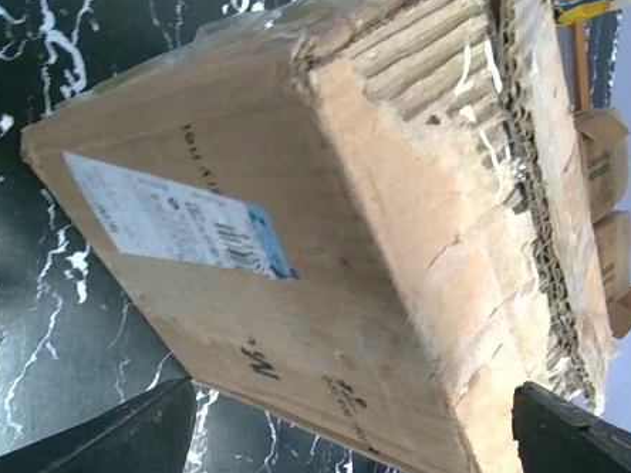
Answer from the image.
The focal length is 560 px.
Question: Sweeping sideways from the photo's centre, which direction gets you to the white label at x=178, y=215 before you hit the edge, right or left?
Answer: left

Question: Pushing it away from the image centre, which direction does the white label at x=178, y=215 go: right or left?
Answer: left

